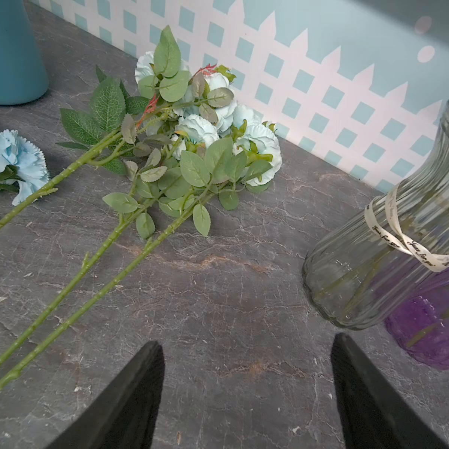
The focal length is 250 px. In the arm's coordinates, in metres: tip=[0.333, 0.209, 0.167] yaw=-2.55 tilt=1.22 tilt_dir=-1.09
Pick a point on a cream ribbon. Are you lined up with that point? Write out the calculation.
Cream ribbon: pixel (437, 262)
Where the gripper would land if it went straight down: (189, 415)
Gap right in the picture ≈ 0.168 m
Gap up in the picture ≈ 0.086 m
Picture right, in the arm's axes = (cos(yaw), sin(yaw)) = (cos(-2.55), sin(-2.55)) = (-0.830, -0.558)
Picture up, in the arm's axes = (-sin(yaw), cos(yaw)) = (0.558, -0.830)
Move = gap right × picture right + gap up × picture up = 0.168 × (-0.830, -0.558) + 0.086 × (0.558, -0.830) = (-0.091, -0.165) m
New position = tip + move = (0.333, 0.209) + (-0.091, -0.165) = (0.242, 0.044) m
Length of the move = √((-0.091)² + (-0.165)²) = 0.188 m
Lined up (within 0.02 m)? 0.188 ≥ 0.02, so no
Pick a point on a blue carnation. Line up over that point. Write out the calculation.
Blue carnation: pixel (3, 148)
Where the gripper would land if it went straight down: (189, 415)
Gap right in the picture ≈ -0.212 m
Gap up in the picture ≈ 0.176 m
Picture right, in the arm's axes = (cos(yaw), sin(yaw)) = (cos(-2.55), sin(-2.55)) = (-0.830, -0.558)
Picture up, in the arm's axes = (-sin(yaw), cos(yaw)) = (0.558, -0.830)
Move = gap right × picture right + gap up × picture up = -0.212 × (-0.830, -0.558) + 0.176 × (0.558, -0.830) = (0.274, -0.028) m
New position = tip + move = (0.333, 0.209) + (0.274, -0.028) = (0.607, 0.181) m
Length of the move = √(0.274² + (-0.028)²) = 0.275 m
Lined up before moving (within 0.02 m)? 0.275 ≥ 0.02, so no
